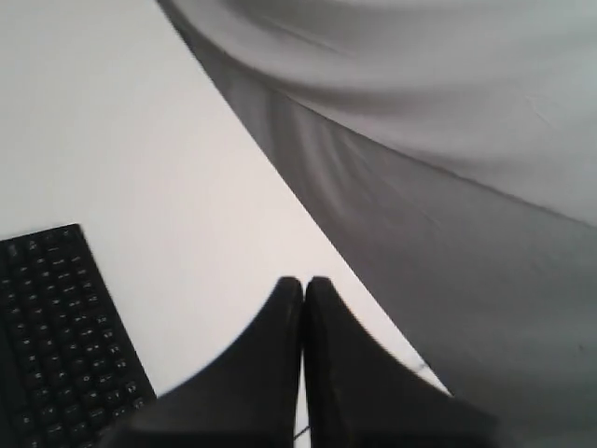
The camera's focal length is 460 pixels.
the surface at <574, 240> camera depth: 1014 mm
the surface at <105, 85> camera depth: 814 mm
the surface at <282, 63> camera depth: 1425 mm
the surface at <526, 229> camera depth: 1076 mm
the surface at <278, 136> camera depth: 1543 mm
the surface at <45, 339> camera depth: 492 mm
